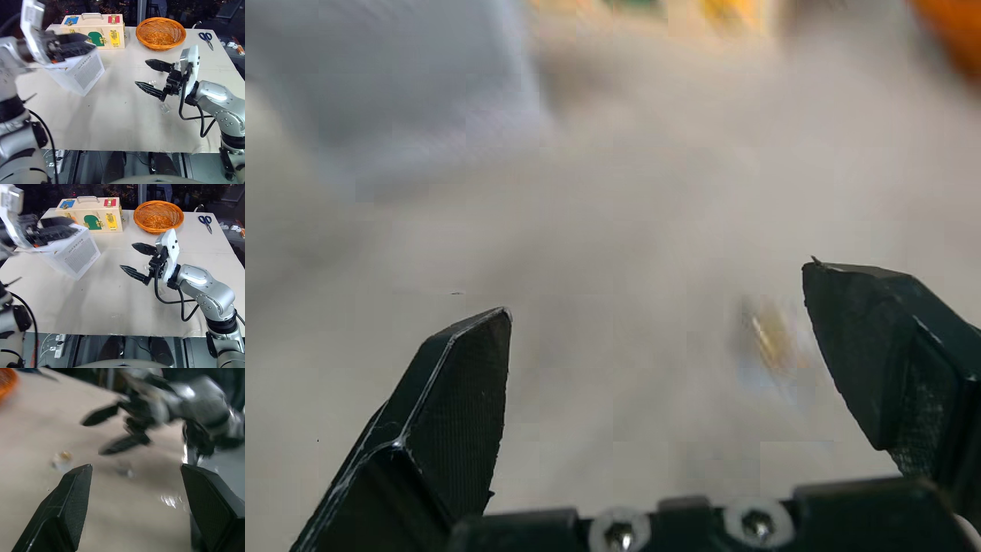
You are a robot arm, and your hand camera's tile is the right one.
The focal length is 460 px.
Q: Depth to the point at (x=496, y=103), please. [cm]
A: ~30.1 cm
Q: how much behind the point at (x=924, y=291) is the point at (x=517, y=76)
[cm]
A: ~22.4 cm
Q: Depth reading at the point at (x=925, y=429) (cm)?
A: ~6.5 cm
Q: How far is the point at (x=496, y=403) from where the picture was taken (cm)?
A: ~8.9 cm
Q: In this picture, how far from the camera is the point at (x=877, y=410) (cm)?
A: ~7.4 cm
